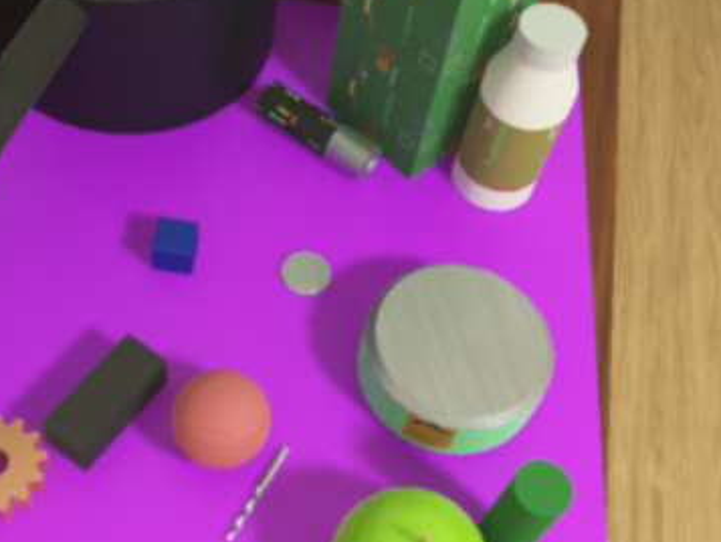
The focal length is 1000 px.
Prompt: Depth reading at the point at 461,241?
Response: 521 mm

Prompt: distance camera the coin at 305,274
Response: 495 mm

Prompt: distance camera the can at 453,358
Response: 442 mm

